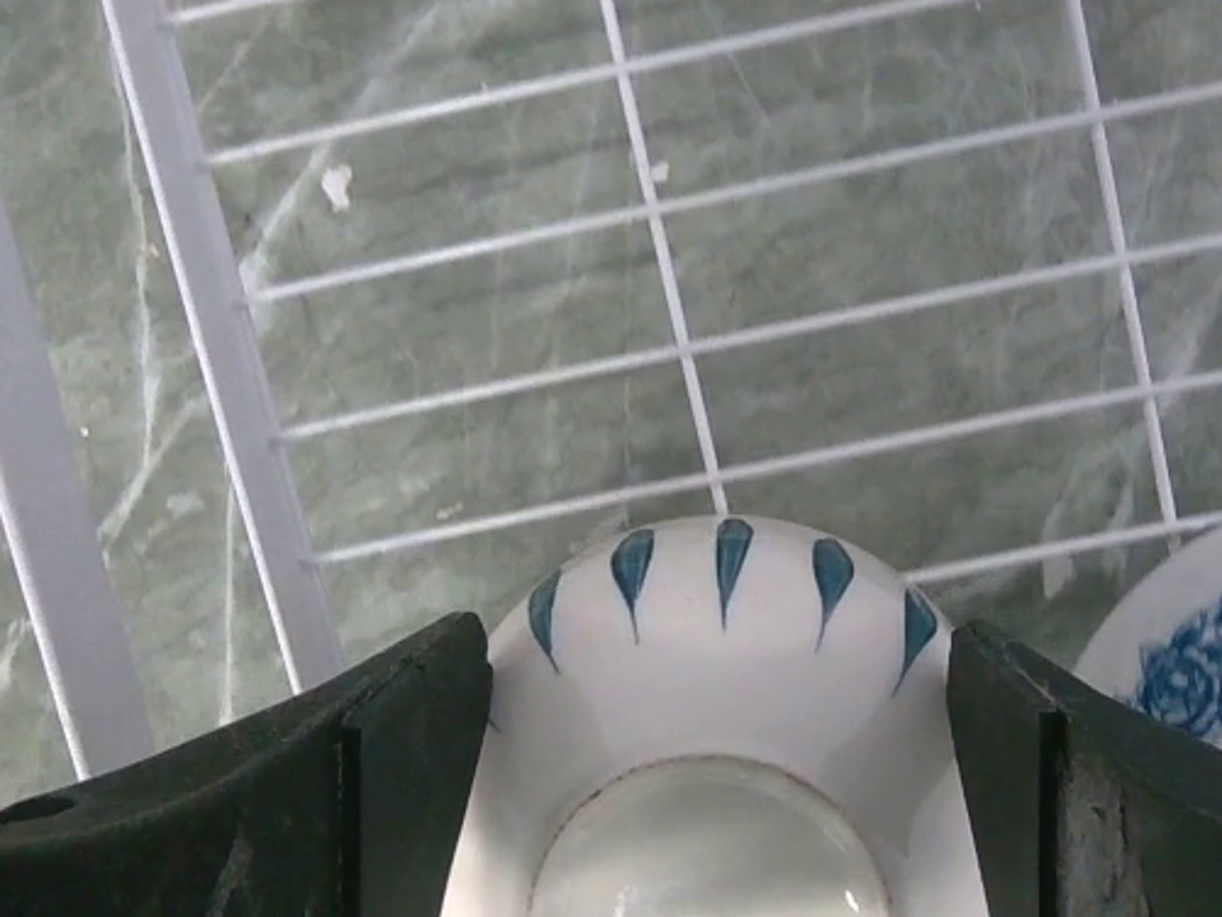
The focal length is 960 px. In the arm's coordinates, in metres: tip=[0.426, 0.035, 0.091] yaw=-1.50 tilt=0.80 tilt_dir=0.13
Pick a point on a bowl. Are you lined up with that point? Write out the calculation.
Bowl: pixel (718, 906)
Spot straight below the gripper: (736, 626)
Gap right in the image ≈ -0.002 m
Gap up in the image ≈ -0.041 m
Image right, in the arm's axes = (cos(yaw), sin(yaw)) = (cos(-1.50), sin(-1.50)) = (0.071, -0.997)
Image up, in the arm's axes = (-sin(yaw), cos(yaw)) = (0.997, 0.071)
Move = gap right × image right + gap up × image up = -0.002 × (0.071, -0.997) + (-0.041) × (0.997, 0.071) = (-0.041, -0.001) m
New position = tip + move = (0.426, 0.035) + (-0.041, -0.001) = (0.385, 0.034) m
Length of the move = √((-0.041)² + (-0.001)²) = 0.041 m
Lined up (within 0.02 m)? 0.041 ≥ 0.02, so no
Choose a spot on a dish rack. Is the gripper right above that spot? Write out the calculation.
Dish rack: pixel (13, 396)
Spot straight below the gripper: (736, 626)
Gap right in the image ≈ -0.095 m
Gap up in the image ≈ 0.035 m
Image right, in the arm's axes = (cos(yaw), sin(yaw)) = (cos(-1.50), sin(-1.50)) = (0.071, -0.997)
Image up, in the arm's axes = (-sin(yaw), cos(yaw)) = (0.997, 0.071)
Move = gap right × image right + gap up × image up = -0.095 × (0.071, -0.997) + 0.035 × (0.997, 0.071) = (0.028, 0.097) m
New position = tip + move = (0.426, 0.035) + (0.028, 0.097) = (0.454, 0.132) m
Length of the move = √(0.028² + 0.097²) = 0.101 m
Lined up (within 0.02 m)? 0.101 ≥ 0.02, so no
